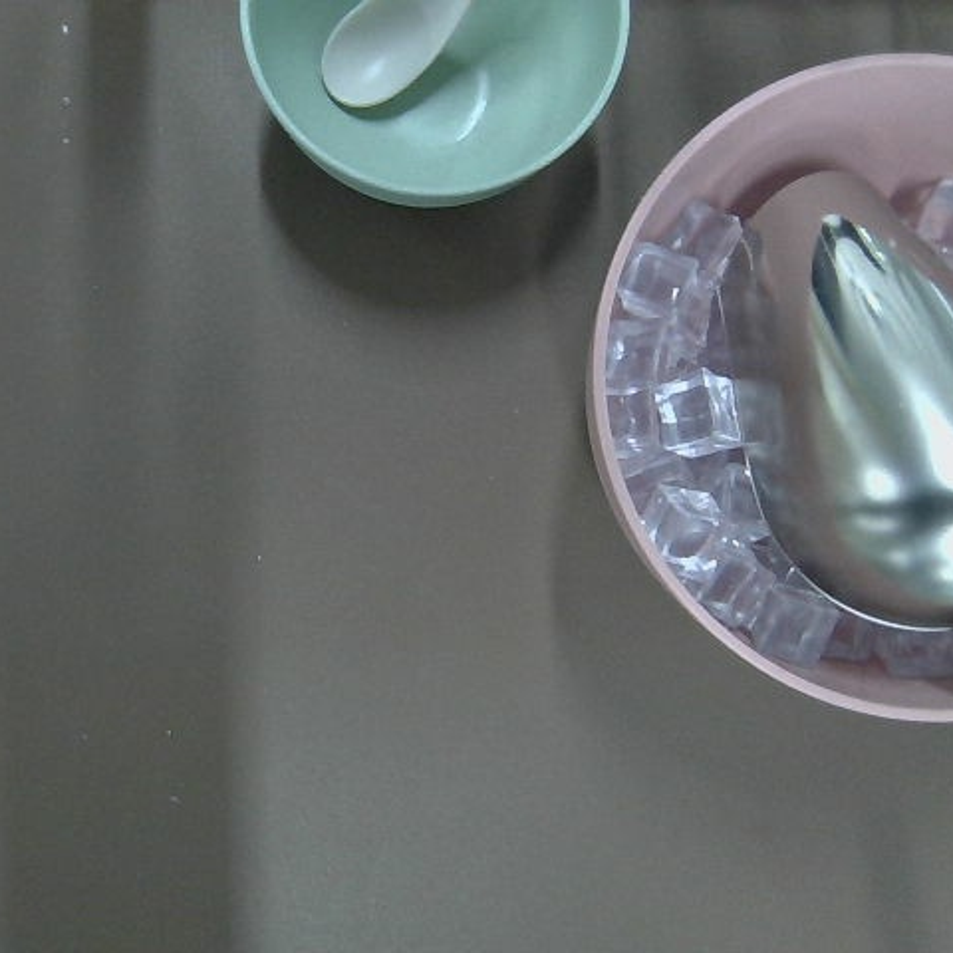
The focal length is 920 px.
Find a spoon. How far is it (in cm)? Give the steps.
Pixel: (860, 342)
Opposite edges: (859, 177), (859, 612)
Size in the image = 612 - 177 = 435 px
Physical size ≈ 14.5 cm
Distance from the camera = focal length × physical size / size in the image = 920 × 14.5 / 435 = 30.7 cm
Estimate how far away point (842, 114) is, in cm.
29.7
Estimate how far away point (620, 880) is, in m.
0.346
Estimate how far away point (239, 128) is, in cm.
36.9
